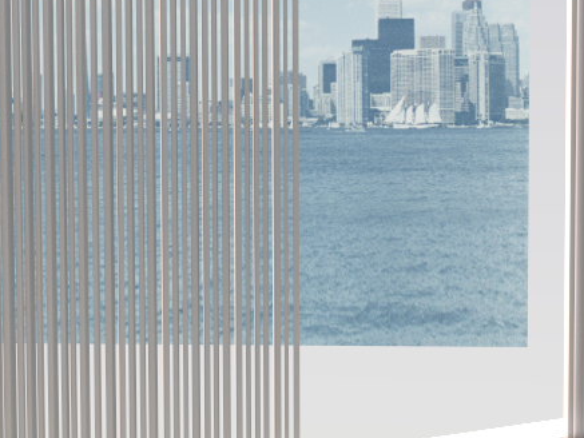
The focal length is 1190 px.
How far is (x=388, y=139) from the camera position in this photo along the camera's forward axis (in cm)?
3229

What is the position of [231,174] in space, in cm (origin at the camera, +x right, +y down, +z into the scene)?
(-165, -123, 3237)

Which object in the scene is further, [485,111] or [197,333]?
[485,111]

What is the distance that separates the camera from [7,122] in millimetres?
2731

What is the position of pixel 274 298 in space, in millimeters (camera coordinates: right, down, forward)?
(-47, 210, 3145)

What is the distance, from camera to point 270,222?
32494 mm

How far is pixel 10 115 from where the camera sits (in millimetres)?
2758

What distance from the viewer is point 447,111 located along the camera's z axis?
32.2 meters

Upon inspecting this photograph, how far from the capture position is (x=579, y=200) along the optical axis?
364 cm

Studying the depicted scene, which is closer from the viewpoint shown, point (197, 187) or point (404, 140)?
point (197, 187)

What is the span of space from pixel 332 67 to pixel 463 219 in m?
5.43

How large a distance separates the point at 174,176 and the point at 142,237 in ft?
0.56

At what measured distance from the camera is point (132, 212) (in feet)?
9.57

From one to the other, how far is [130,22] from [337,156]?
29547 millimetres

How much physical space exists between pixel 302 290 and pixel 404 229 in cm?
323

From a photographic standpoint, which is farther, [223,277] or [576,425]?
[576,425]

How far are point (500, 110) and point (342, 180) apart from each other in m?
4.61

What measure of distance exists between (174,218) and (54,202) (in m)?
0.31

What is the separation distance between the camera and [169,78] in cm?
3216

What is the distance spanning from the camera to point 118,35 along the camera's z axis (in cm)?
285

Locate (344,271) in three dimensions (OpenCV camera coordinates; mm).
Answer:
(1401, 1432, 32594)

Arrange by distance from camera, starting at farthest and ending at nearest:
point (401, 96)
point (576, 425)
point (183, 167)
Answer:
point (401, 96)
point (576, 425)
point (183, 167)

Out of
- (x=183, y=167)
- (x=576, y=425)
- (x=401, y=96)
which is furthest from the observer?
(x=401, y=96)
